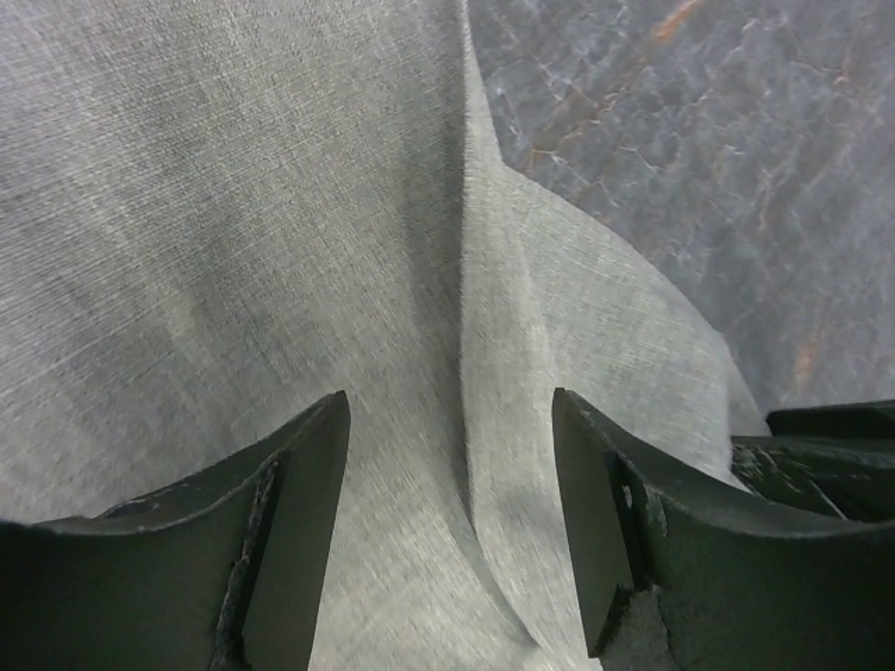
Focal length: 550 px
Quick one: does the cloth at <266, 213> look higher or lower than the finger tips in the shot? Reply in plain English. In the shot, the cloth at <266, 213> appears higher than the finger tips.
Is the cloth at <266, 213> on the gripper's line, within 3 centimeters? nope
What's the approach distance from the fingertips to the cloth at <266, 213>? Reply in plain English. The forward distance from the fingertips along the gripper's pointing direction to the cloth at <266, 213> is 4.3 centimeters.
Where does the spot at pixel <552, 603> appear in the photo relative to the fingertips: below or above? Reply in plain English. The spot at pixel <552, 603> appears below the fingertips in the photo.
